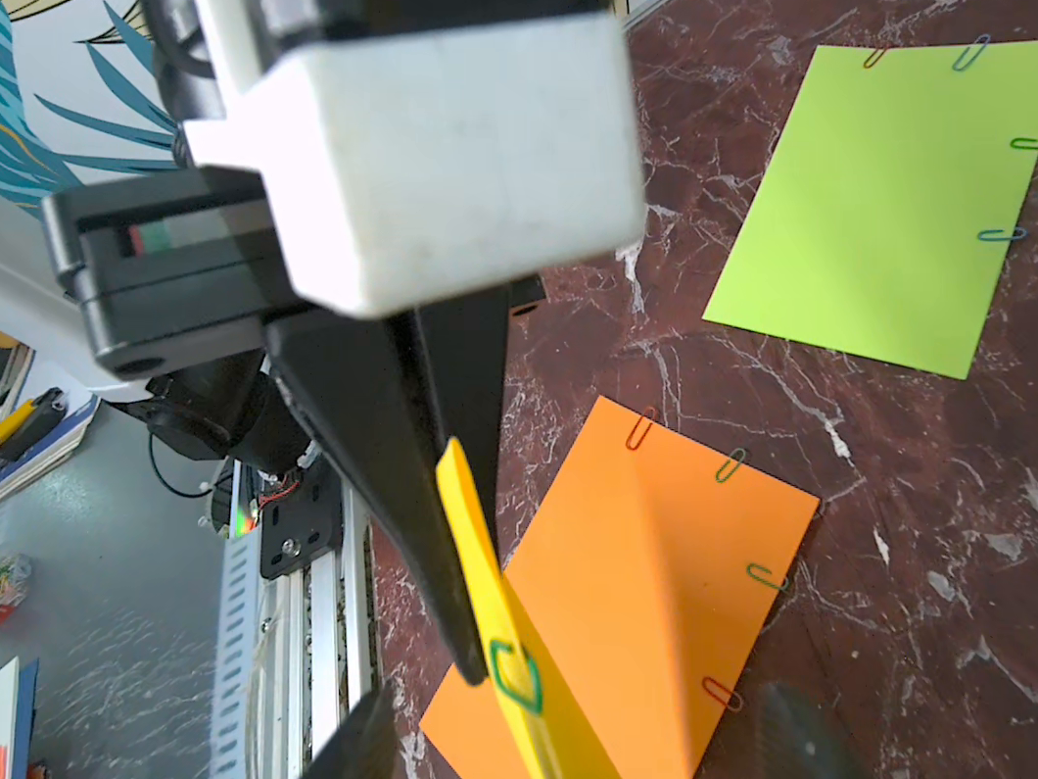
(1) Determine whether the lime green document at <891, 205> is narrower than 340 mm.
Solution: Yes.
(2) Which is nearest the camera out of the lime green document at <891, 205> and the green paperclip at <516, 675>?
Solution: The green paperclip.
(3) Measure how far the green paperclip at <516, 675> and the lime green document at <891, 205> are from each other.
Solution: 0.363 m.
